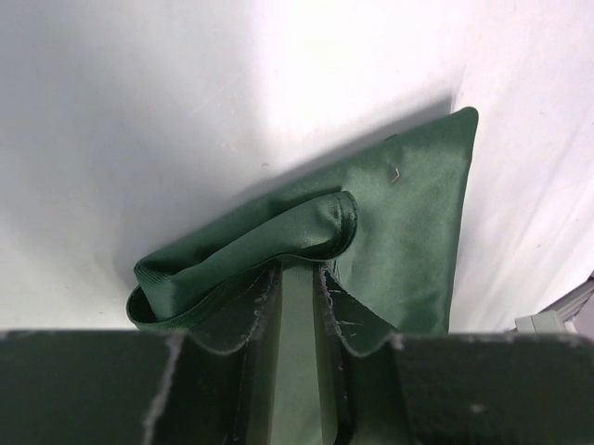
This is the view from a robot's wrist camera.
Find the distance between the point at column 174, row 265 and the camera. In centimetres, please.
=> Around 12.1cm.
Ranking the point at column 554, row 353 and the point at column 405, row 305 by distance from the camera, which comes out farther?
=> The point at column 405, row 305.
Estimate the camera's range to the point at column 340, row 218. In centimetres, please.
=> Around 13.8cm.
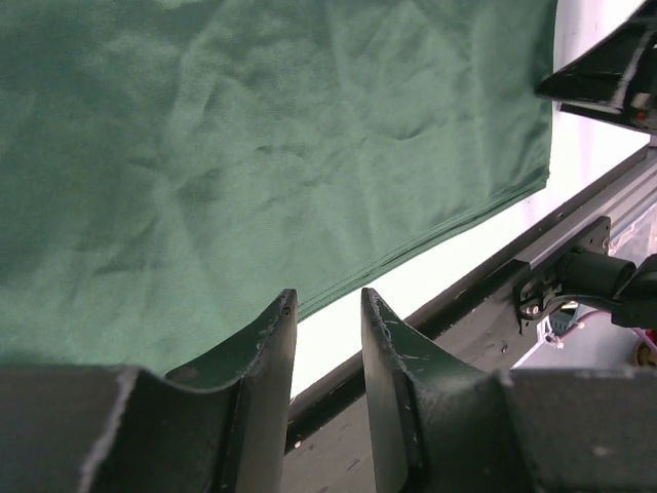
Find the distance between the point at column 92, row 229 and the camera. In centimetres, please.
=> Around 19.6cm.
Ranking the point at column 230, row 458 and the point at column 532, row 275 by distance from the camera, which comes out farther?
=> The point at column 532, row 275.
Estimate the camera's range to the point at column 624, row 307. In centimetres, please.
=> Around 40.3cm.
